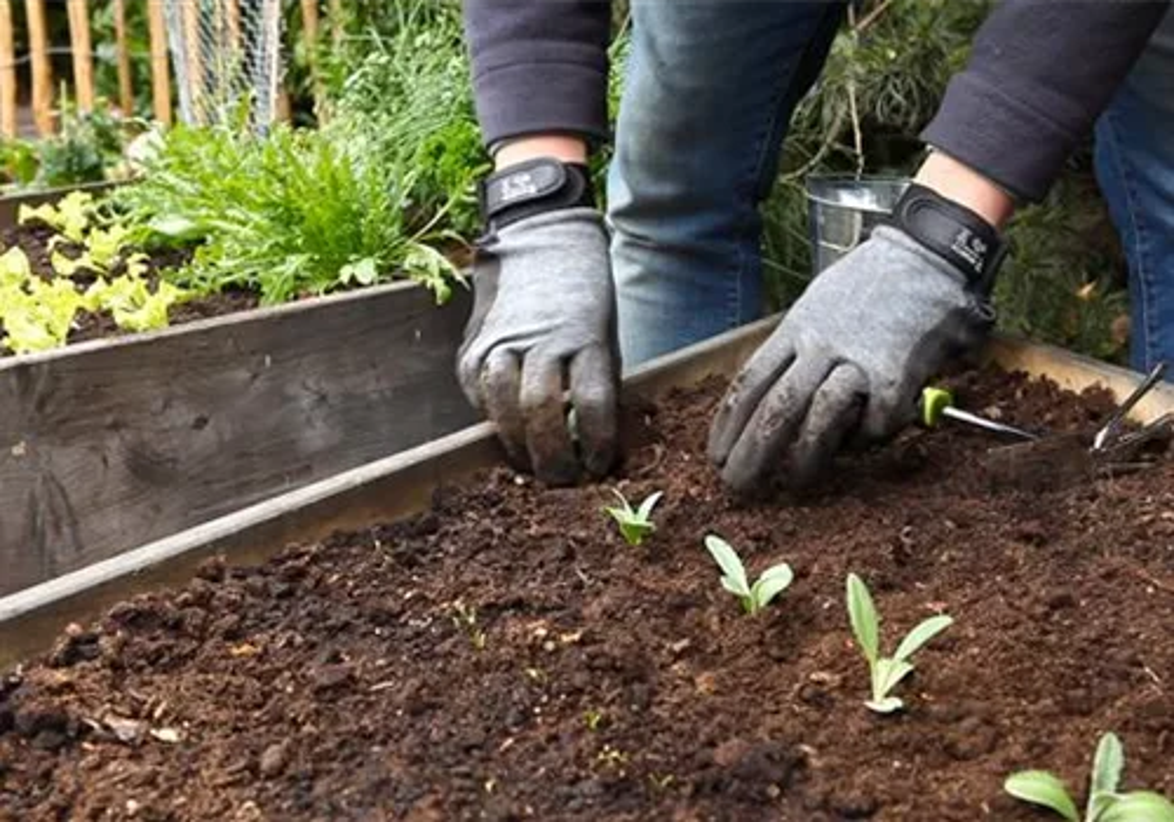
For my depth test, please say which of the small green seedling near (872, 644) and the garden tool near (952, 412) is the farther object.
garden tool

Tell me the distance between the camera and the gray gardening glove near (846, 362). (Unit: cm) No need to be exact. Just the number.
156

Determine the distance from the garden tool near (952, 412) to the gray gardening glove near (846, 362). (Unit: cm) No need to be exact. Just the number.
15

